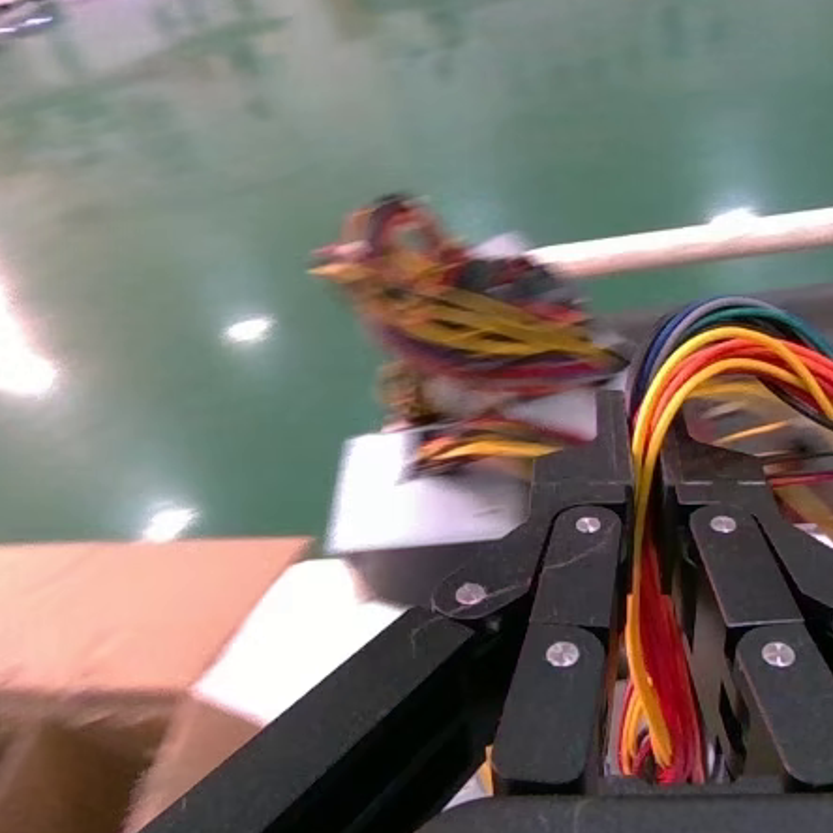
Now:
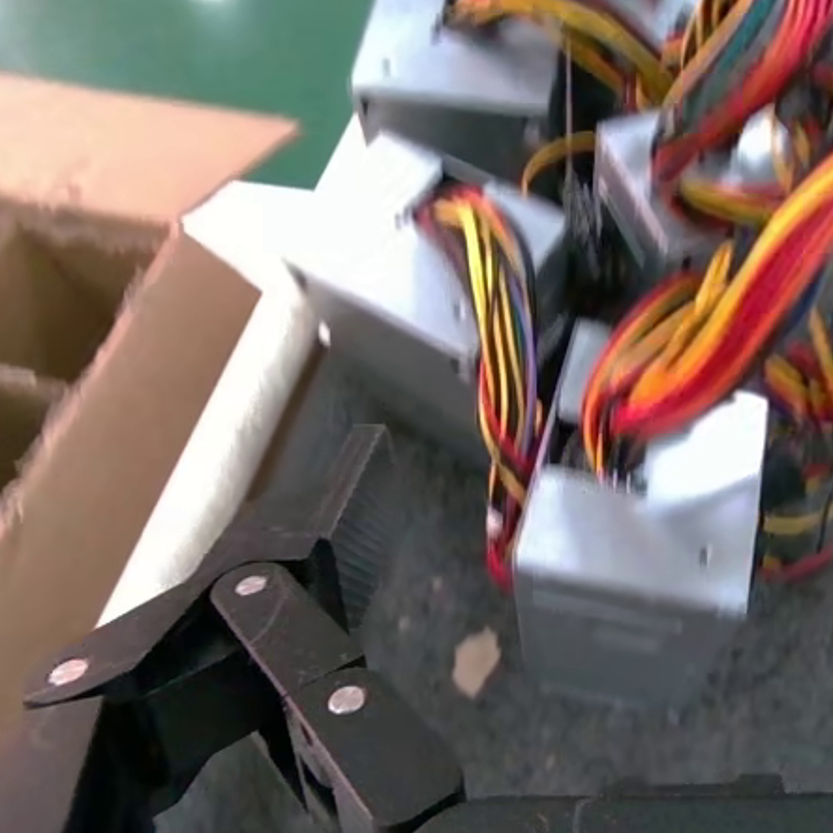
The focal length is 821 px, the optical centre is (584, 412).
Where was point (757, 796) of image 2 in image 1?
on the gripper
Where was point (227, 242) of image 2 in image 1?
[244, 694]
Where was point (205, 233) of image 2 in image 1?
[221, 691]
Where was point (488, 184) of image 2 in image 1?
hidden
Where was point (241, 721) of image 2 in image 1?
on the gripper
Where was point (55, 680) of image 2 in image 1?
on the gripper
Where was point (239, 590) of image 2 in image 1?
on the gripper
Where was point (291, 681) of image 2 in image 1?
on the gripper
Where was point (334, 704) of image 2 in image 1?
on the gripper
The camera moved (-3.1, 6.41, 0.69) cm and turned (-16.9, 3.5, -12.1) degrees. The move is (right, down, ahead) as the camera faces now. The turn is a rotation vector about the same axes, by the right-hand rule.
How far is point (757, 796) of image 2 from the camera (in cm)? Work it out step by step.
Match in image 1: it moves with the camera, so can't triangulate
Estimated depth: about 6.9 cm
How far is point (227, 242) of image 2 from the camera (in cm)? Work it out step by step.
Match in image 1: (244, 694)
Lens distortion: small
Without the rotation = (244, 694) rotated by (16.9, -3.5, 12.1) degrees = (174, 367)
Disparity in y = 367 - 242 = 125 px
Pixels from centre = 367 - 412 = -45 px
Depth = (focal length * move down - pixels from centre * move ahead) / disparity = (821 * 6.41 - (-45) * 0.69) / 125 = (5262.61 - (-31.05)) / 125 = 5293.66 / 125 = 42.3 cm
